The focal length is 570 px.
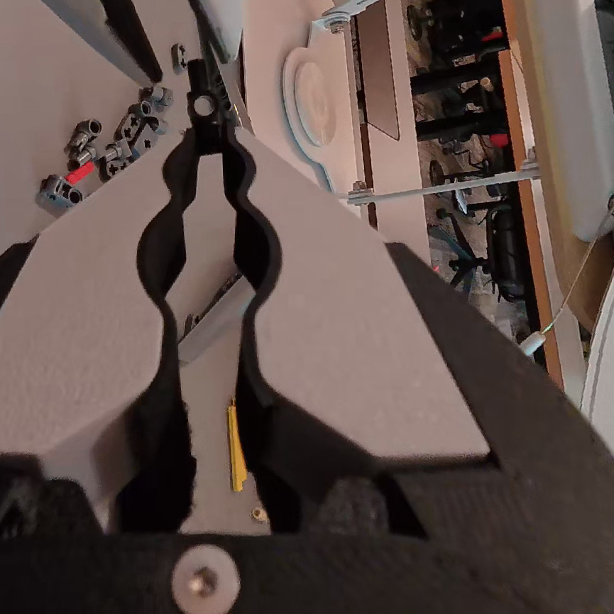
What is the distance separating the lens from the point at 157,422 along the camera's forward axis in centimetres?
7.4

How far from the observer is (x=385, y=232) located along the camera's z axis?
21.45 inches

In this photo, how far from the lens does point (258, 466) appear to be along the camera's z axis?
0.326 metres

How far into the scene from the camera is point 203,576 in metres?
0.057

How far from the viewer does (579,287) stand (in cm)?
31.1

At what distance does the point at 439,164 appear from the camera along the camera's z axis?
3.886 m
